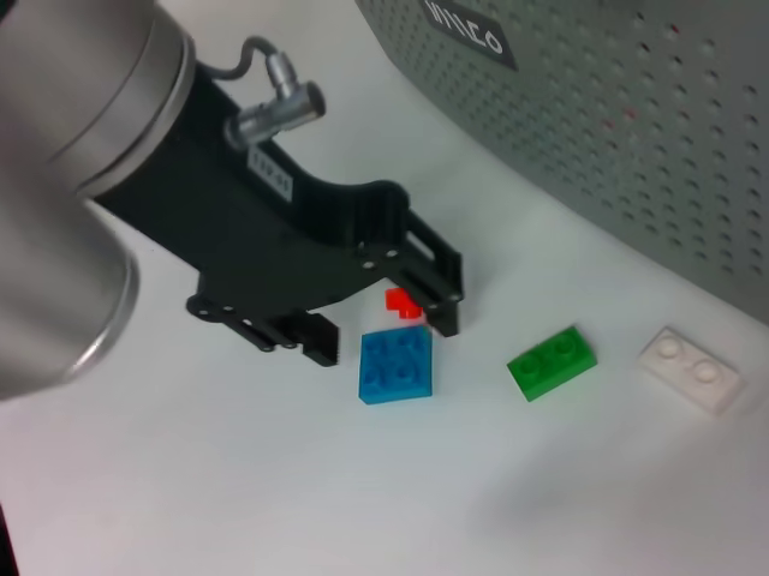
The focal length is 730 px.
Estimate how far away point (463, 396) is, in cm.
30.4
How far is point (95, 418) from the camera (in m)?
0.388
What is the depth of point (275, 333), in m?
0.294
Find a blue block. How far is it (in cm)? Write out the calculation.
Position in the image: (397, 357)
Edge pixels: (395, 330), (395, 400)
Span in pixels = 400 - 330 = 70 px
Actual span ≈ 3.2 cm
Depth = focal length × actual span / span in pixels = 730 × 3.2 / 70 = 33.4 cm
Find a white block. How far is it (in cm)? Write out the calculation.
Position in the image: (701, 377)
Edge pixels: (678, 390), (703, 352)
Span in pixels = √((703 - 678)² + (390 - 352)²) = 45 px
Actual span ≈ 1.6 cm
Depth = focal length × actual span / span in pixels = 730 × 1.6 / 45 = 26.0 cm
